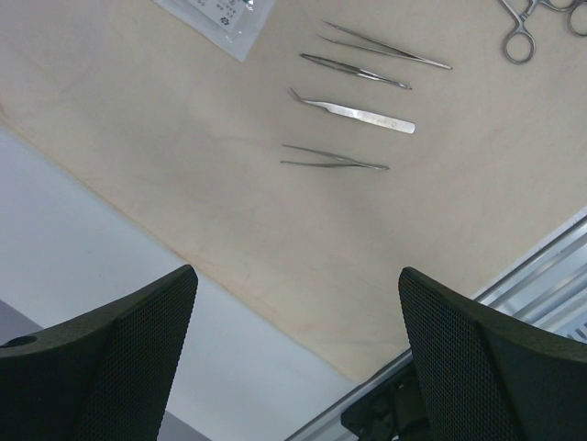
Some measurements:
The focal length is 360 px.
[request] Along the viewing direction, how far away is the tweezers at x=353, y=113 (centimetres)?
[reply] About 32.4 cm
[request] I'd like the distance from the camera to the cloth at x=183, y=155. (in centimetres)
[reply] About 34.6 cm
[request] What's the z-distance of point x=151, y=395 from the camera (centimetres)?
[reply] About 10.4 cm
